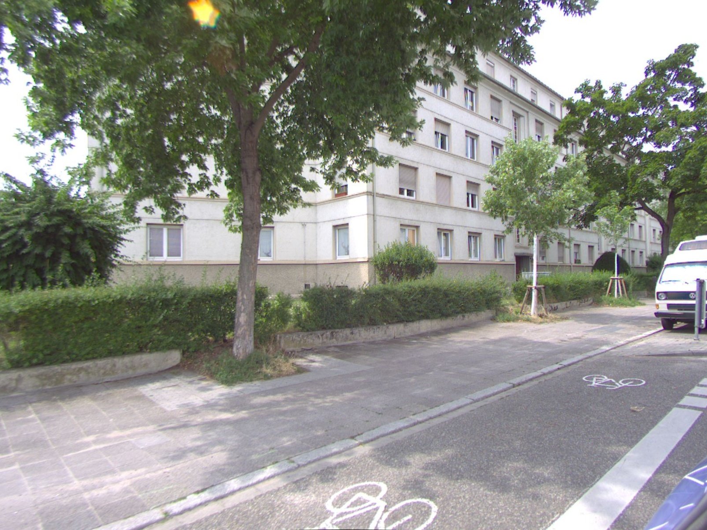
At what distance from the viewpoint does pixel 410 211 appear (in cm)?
2255

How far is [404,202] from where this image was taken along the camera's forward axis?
2230 cm

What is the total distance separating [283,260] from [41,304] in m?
16.6

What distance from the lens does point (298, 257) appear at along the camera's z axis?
22.9 meters

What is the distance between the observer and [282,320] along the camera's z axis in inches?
342

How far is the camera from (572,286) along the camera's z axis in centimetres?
1905

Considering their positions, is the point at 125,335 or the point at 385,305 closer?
the point at 125,335

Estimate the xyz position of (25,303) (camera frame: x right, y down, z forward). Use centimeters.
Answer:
(-434, 49, 575)

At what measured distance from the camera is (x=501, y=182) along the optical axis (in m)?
15.9

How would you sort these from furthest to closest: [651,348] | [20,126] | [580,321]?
[580,321]
[651,348]
[20,126]

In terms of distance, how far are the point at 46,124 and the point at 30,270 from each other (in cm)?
484

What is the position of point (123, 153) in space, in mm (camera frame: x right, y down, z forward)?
(-3665, -1700, 6908)

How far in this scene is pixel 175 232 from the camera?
20.9 m

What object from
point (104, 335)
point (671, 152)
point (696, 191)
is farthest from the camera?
point (671, 152)

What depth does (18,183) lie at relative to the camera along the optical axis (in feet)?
34.3

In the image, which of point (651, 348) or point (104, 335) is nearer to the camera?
point (104, 335)

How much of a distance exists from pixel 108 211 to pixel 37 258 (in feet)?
7.78

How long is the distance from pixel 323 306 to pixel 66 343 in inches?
184

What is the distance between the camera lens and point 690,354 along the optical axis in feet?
26.6

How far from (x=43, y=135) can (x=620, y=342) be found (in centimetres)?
1124

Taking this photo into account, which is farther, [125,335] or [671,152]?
[671,152]

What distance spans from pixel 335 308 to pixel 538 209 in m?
8.30

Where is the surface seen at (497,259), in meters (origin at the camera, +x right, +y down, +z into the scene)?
(9.44, -0.38, 28.89)
